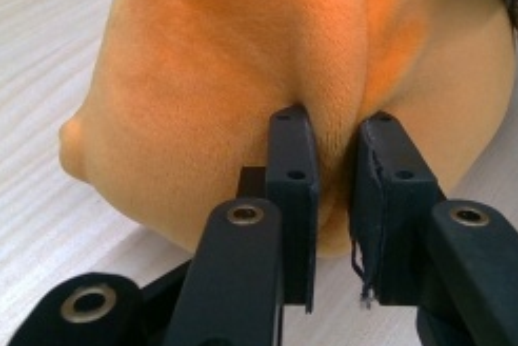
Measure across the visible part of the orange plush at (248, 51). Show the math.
Physical size ≈ 11.1 cm
Edges: (115, 1), (485, 142)
Size in the image = √((485 - 115)² + (142 - 1)²) = 396 px
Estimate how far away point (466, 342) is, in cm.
6.6
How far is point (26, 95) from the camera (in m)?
0.21
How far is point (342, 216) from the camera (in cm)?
11.2
